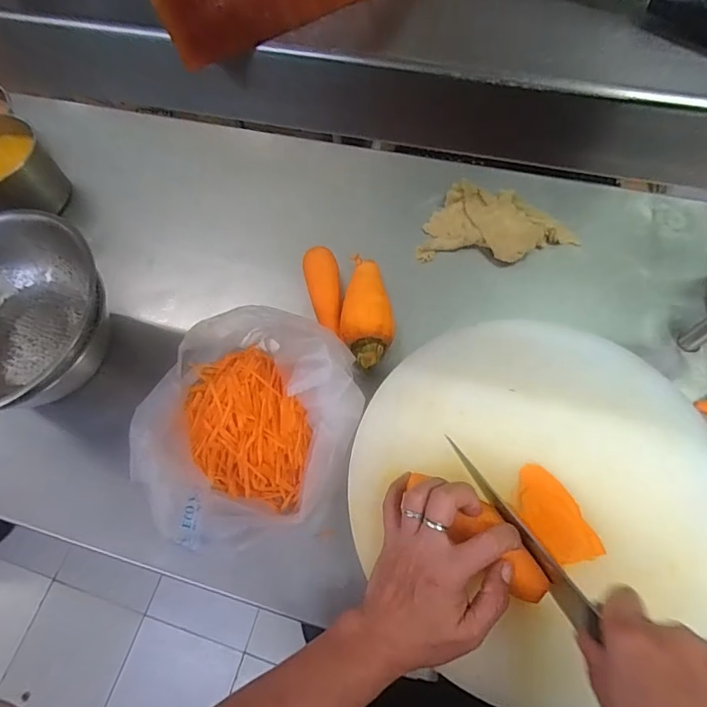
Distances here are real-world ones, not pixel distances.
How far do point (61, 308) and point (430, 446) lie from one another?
0.516m

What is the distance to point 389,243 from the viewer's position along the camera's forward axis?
34.55 inches

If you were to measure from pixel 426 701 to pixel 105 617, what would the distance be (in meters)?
1.260

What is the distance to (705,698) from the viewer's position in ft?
0.731

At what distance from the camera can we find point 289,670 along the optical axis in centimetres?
33.6

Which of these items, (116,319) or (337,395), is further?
(116,319)

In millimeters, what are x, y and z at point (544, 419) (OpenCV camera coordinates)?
(196, 67, 465)

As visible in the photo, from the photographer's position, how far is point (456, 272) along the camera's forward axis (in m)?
0.682

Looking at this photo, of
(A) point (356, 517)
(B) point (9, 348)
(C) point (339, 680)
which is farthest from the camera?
(B) point (9, 348)

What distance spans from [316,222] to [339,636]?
648 mm

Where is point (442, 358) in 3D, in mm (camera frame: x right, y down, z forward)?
(97, 5, 495)

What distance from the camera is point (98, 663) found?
126.0cm

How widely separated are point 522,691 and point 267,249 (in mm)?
671

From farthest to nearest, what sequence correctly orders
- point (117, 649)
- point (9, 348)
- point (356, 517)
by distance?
point (117, 649)
point (9, 348)
point (356, 517)

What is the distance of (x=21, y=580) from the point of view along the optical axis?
1543 mm

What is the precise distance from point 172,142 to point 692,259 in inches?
30.15

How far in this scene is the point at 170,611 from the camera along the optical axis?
128.6 centimetres

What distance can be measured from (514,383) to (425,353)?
0.098m

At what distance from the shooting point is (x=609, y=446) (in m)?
0.448

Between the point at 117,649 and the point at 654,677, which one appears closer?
the point at 654,677

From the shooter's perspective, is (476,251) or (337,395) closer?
(337,395)

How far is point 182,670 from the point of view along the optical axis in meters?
1.230

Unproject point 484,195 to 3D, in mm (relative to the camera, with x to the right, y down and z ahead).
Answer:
(199, -240, 688)
